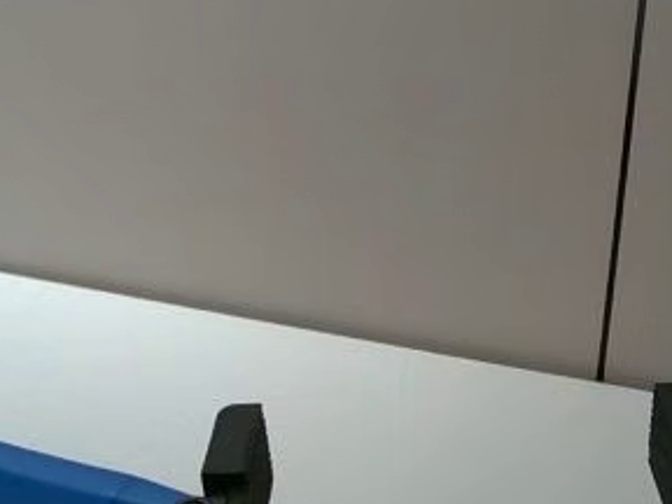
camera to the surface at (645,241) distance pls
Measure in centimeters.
about 52 cm

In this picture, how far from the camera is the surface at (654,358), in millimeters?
about 552 mm

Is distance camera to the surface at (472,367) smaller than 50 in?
yes

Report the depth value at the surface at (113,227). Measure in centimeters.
about 66 cm

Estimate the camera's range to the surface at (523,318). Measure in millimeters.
about 574 mm

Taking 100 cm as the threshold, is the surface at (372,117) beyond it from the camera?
no

